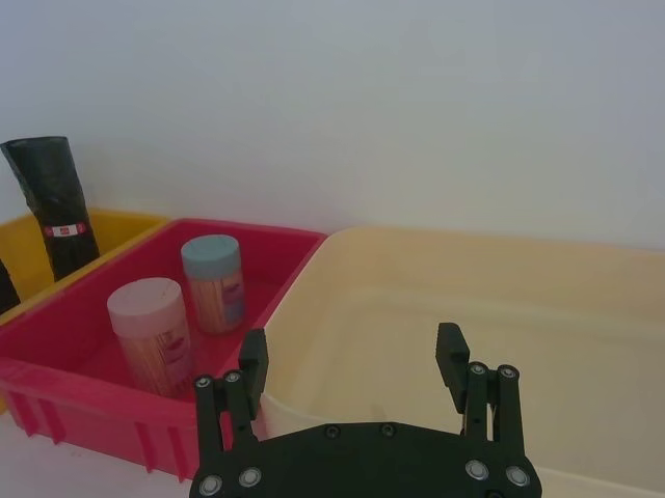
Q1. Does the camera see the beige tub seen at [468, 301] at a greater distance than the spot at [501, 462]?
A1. Yes

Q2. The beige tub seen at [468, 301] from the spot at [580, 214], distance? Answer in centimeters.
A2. Around 12.6 cm, point to point.

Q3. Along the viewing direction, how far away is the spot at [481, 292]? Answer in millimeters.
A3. Roughly 395 mm.

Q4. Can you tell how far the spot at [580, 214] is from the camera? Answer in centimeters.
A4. Roughly 35.0 cm from the viewpoint.

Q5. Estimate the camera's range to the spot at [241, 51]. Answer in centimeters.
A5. Close to 36.6 cm.

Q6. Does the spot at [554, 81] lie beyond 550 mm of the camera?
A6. No

